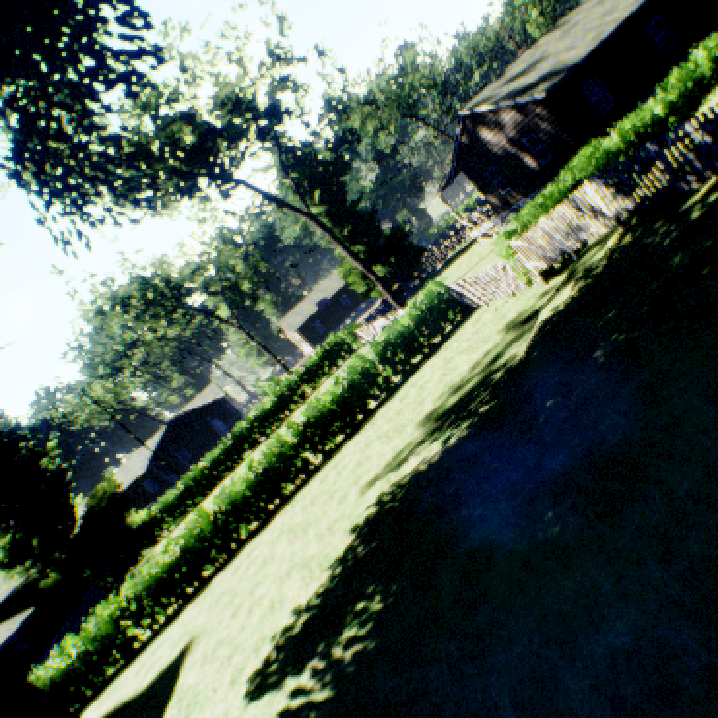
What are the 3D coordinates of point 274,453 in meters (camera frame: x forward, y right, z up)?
(24.49, -3.07, -3.65)

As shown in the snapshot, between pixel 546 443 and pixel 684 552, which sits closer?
pixel 684 552

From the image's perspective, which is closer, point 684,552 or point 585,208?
point 684,552

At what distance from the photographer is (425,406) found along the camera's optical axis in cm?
1898

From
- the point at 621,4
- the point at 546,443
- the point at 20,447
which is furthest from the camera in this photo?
the point at 20,447

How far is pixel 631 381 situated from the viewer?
342 inches

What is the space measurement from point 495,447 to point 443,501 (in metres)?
1.48

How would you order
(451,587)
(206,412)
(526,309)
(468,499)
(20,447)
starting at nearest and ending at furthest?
1. (451,587)
2. (468,499)
3. (526,309)
4. (20,447)
5. (206,412)

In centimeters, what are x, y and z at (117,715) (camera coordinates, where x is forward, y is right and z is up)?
(1831, -658, -998)

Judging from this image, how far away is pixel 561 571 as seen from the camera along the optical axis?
727 centimetres

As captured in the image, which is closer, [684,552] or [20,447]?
[684,552]

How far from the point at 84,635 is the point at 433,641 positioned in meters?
18.9

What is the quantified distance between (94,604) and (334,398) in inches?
1150

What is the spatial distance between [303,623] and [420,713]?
573 centimetres

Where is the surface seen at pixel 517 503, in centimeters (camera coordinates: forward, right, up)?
(954, 253, -232)

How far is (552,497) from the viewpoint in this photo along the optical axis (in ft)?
28.1

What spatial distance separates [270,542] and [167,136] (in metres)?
24.4

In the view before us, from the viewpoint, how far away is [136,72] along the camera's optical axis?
48.4 feet

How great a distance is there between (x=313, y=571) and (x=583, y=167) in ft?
48.2

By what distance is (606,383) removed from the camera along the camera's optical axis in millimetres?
9324

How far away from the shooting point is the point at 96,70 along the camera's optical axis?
14.6 m

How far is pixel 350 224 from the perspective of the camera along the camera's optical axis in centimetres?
5042

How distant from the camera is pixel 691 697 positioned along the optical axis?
460cm
